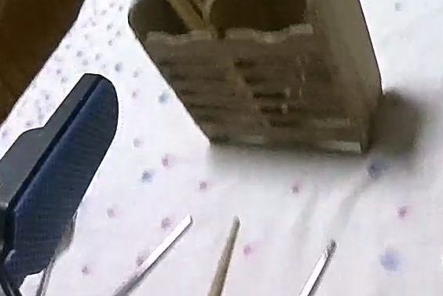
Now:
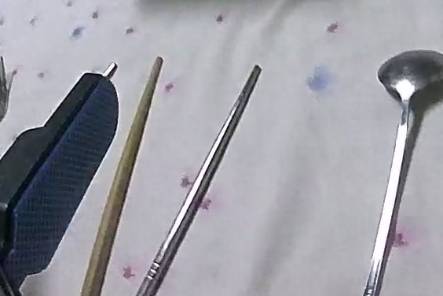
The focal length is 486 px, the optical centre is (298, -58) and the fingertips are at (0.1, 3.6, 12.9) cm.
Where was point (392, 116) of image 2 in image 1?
out of view
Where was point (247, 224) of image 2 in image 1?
out of view
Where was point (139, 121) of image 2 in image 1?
[219, 275]
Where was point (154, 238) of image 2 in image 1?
out of view
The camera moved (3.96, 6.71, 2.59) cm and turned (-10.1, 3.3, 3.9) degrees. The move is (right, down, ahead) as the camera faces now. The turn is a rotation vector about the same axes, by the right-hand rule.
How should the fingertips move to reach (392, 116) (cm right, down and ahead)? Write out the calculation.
Match in image 1: out of view, so can't triangulate
Estimated depth ≈ 21.1 cm
Right of the camera ≈ 4.3 cm
Down from the camera ≈ 8.0 cm
From the fingertips = (right, down, depth) − fingertips = (4.3, 8.0, 21.1) − (0.1, 3.6, 12.9) = (4.2, 4.4, 8.2) cm
Between the fingers? no
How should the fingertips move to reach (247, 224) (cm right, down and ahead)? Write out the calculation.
Match in image 1: out of view, so can't triangulate
Estimated depth ≈ 19.2 cm
Right of the camera ≈ -2.3 cm
Down from the camera ≈ 12.7 cm
From the fingertips = (right, down, depth) − fingertips = (-2.3, 12.7, 19.2) − (0.1, 3.6, 12.9) = (-2.4, 9.1, 6.3) cm
Between the fingers? no
